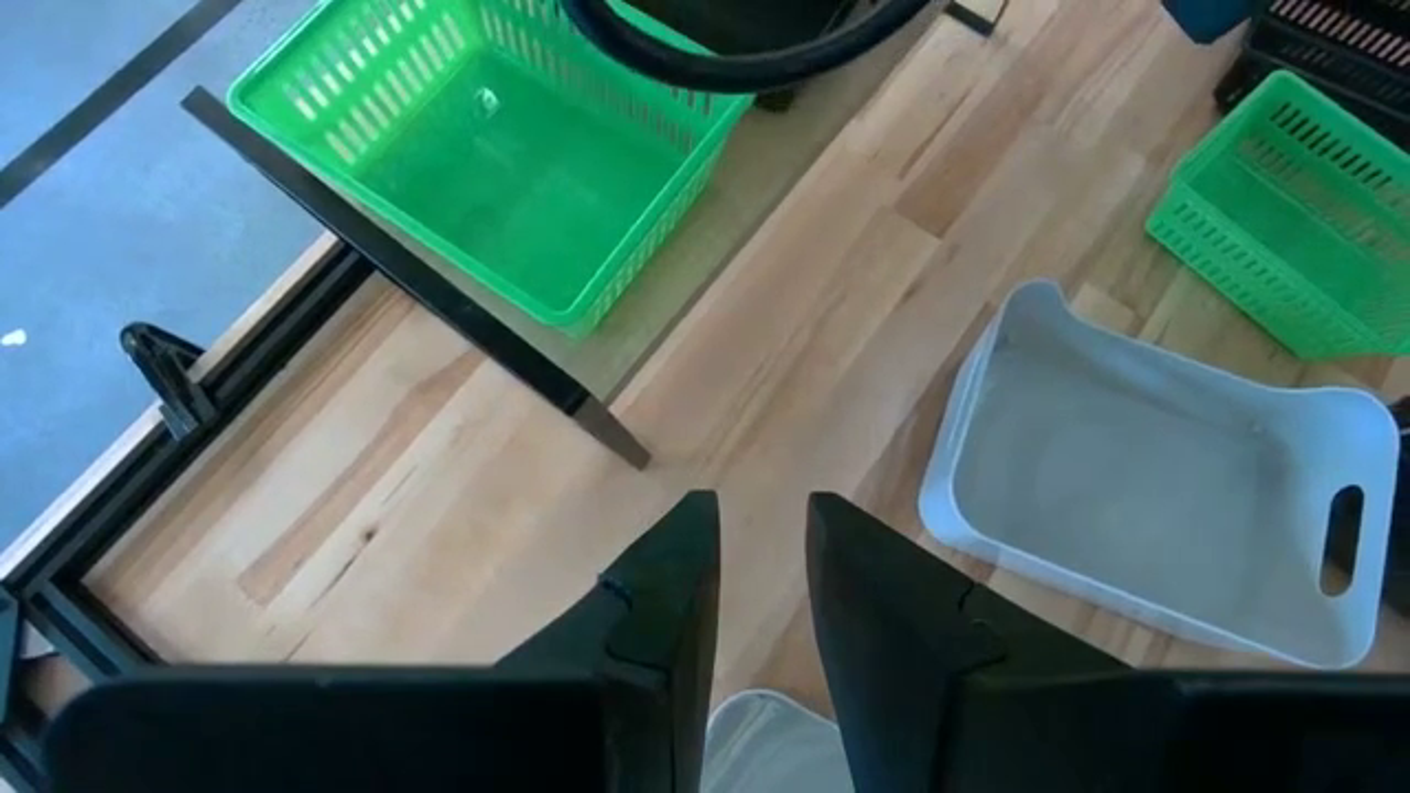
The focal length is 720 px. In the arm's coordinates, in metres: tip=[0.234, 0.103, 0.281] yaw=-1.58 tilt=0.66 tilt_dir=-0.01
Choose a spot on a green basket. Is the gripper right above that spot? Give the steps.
Green basket: pixel (525, 155)
Going straight down, the gripper lands at: (732, 604)
Offset right in the image ≈ -0.093 m
Offset up in the image ≈ 0.186 m
Image right, in the arm's axes = (cos(yaw), sin(yaw)) = (cos(-1.58), sin(-1.58)) = (-0.009, -1.000)
Image up, in the arm's axes = (-sin(yaw), cos(yaw)) = (1.000, -0.009)
Move = offset right × image right + offset up × image up = -0.093 × (-0.009, -1.000) + 0.186 × (1.000, -0.009) = (0.187, 0.091) m
Target = tip + move = (0.234, 0.103) + (0.187, 0.091) = (0.421, 0.194) m
Distance to move = √(0.187² + 0.091²) = 0.208 m
Lined up (within 0.02 m)? 0.208 ≥ 0.02, so no
